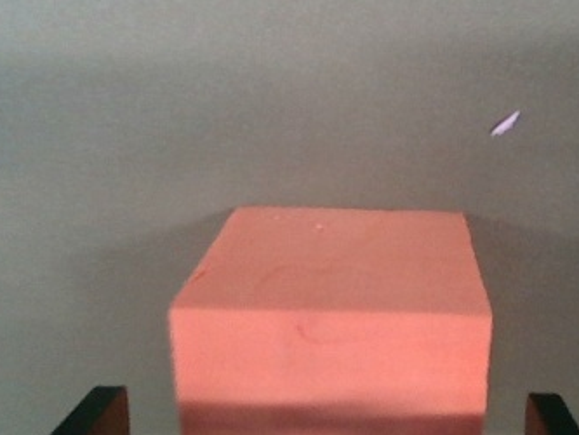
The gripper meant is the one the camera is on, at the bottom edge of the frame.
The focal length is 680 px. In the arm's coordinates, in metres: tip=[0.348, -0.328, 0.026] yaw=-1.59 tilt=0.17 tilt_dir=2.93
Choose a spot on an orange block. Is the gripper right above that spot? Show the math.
Orange block: at (332, 329)
Spot straight below the gripper: (328, 426)
Error right in the picture ≈ 0.004 m
Error up in the picture ≈ 0.042 m
Picture right, in the arm's axes = (cos(yaw), sin(yaw)) = (cos(-1.59), sin(-1.59)) = (-0.019, -1.000)
Picture up, in the arm's axes = (-sin(yaw), cos(yaw)) = (1.000, -0.019)
Move = error right × picture right + error up × picture up = 0.004 × (-0.019, -1.000) + 0.042 × (1.000, -0.019) = (0.042, -0.005) m
Target = tip + move = (0.348, -0.328) + (0.042, -0.005) = (0.390, -0.333) m
Distance to move = √(0.042² + (-0.005)²) = 0.042 m
Lined up (within 0.02 m)? 0.042 ≥ 0.02, so no
